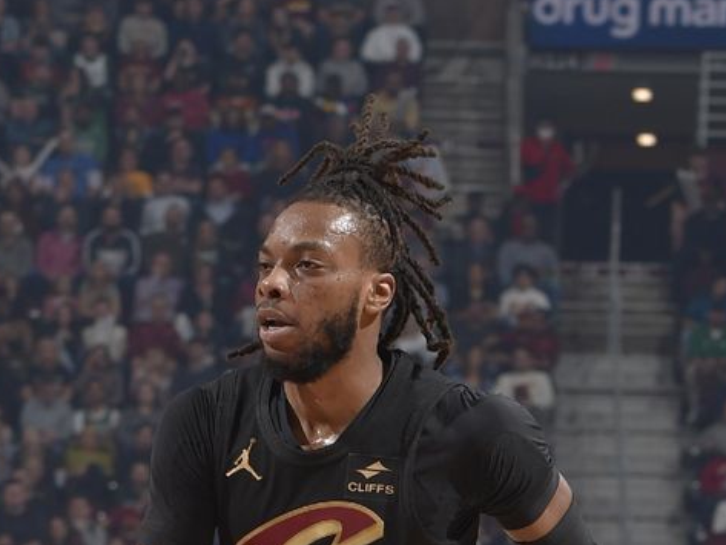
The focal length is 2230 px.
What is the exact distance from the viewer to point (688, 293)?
1736 cm

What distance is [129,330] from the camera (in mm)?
16206

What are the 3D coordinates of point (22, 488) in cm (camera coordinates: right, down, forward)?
(-228, 145, 1486)

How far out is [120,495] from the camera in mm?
15110

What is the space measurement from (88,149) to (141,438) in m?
3.14

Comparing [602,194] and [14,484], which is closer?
[14,484]

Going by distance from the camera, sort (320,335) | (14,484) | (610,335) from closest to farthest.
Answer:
(320,335), (14,484), (610,335)

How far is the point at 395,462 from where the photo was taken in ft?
14.9

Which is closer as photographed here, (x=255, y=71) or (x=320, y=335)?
(x=320, y=335)

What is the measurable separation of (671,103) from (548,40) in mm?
1211

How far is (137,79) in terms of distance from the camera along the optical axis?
59.2ft

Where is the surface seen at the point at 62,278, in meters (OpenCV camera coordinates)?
(-2.20, 0.04, 16.30)

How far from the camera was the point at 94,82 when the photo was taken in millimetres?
18018

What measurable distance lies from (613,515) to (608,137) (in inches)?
156

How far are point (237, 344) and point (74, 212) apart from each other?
1697 millimetres

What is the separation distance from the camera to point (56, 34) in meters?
18.3

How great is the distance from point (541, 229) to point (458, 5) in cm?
265

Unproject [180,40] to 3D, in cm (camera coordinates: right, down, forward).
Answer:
(-150, -190, 1832)

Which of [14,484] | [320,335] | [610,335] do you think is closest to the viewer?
[320,335]

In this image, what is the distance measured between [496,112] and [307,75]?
6.72 ft

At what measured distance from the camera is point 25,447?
50.0ft

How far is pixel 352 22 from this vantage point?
732 inches
